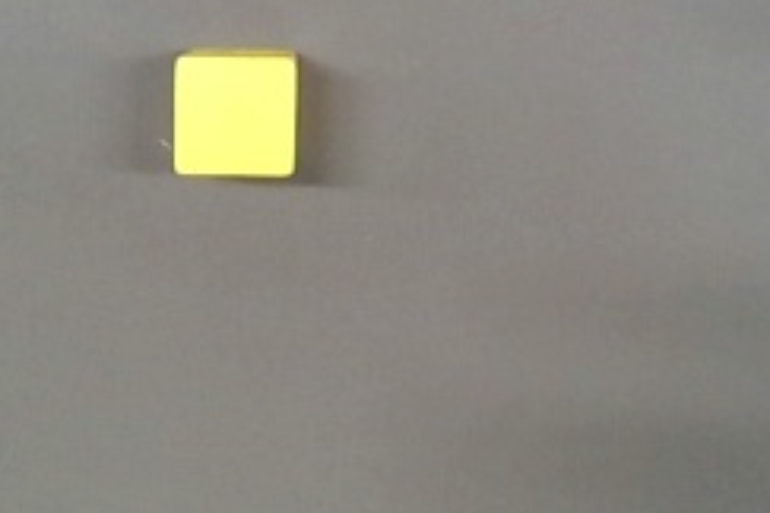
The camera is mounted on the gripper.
<question>What depth does the camera see the yellow block at?</question>
<answer>49.9 centimetres.</answer>
<question>How much is the width of the yellow block?</question>
<answer>4.9 centimetres.</answer>
